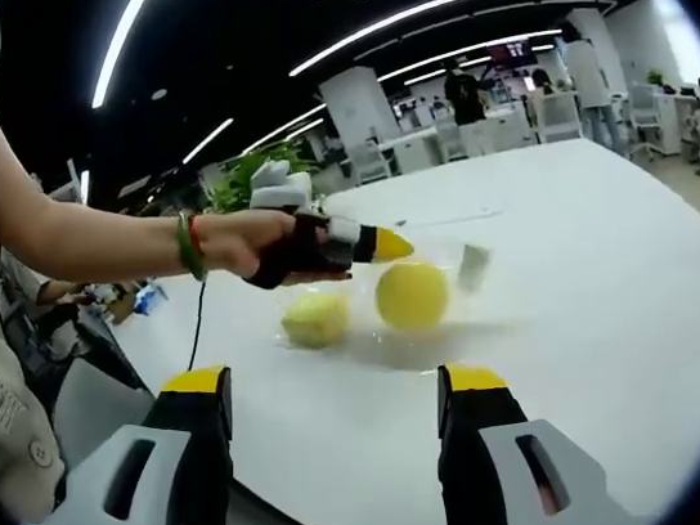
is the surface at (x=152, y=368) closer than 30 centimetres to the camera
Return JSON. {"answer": false}
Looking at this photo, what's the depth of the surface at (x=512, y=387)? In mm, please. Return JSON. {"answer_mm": 196}
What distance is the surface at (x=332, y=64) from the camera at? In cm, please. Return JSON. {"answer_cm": 435.1}
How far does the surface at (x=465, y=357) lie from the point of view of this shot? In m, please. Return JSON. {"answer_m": 0.255}
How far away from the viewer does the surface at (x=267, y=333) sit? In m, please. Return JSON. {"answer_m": 0.444}
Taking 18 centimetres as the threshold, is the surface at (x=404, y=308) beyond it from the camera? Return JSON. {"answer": true}
